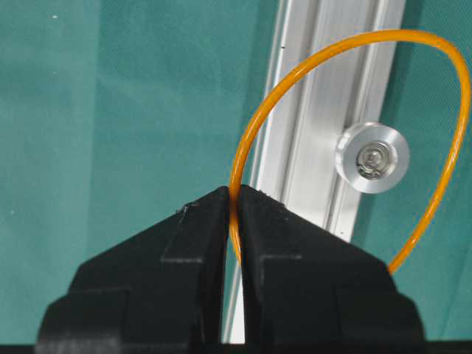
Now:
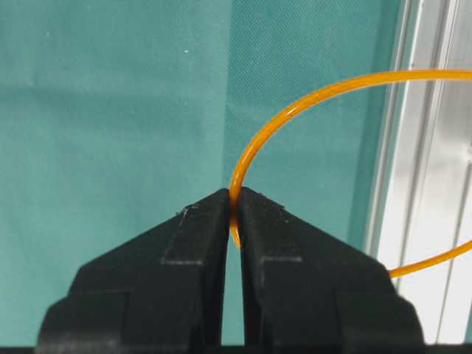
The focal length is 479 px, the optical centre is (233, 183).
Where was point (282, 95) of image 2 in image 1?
[157, 71]
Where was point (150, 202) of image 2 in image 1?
[15, 177]
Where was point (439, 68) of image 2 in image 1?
[311, 52]
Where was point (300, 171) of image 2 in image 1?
[177, 152]
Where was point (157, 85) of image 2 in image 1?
[22, 51]
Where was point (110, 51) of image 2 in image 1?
out of view
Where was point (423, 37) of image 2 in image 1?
[295, 18]
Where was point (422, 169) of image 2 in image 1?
[292, 155]
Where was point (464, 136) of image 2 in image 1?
[335, 124]
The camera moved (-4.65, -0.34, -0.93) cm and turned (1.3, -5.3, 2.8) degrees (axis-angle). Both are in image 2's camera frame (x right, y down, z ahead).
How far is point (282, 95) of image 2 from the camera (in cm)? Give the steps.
Match in image 1: (157, 71)
Lens distortion: small
Corrected for the turn = (157, 71) rotated by (-1.3, 5.3, -2.8) degrees = (197, 86)
Disparity in x = 197 − 282 = -85 px
Pixels from centre = 197 − 233 = -36 px
Depth = (focal length × move right − pixels from centre × move ahead) ÷ disparity = (479 × (-4.65) − (-36) × (-0.93)) ÷ (-85) = (-2227.35 − 33.48) ÷ (-85) = -2260.83 ÷ (-85) = 26.6 cm
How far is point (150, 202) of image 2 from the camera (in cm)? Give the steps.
Match in image 1: (15, 177)
Lens distortion: small
Corrected for the turn = (15, 177) rotated by (-1.3, 5.3, -2.8) degrees = (67, 197)
Disparity in x = 67 − 150 = -83 px
Pixels from centre = 67 − 233 = -166 px
Depth = (focal length × move right − pixels from centre × move ahead) ÷ disparity = (479 × (-4.65) − (-166) × (-0.93)) ÷ (-83) = (-2227.35 − 154.38) ÷ (-83) = -2381.73 ÷ (-83) = 28.7 cm
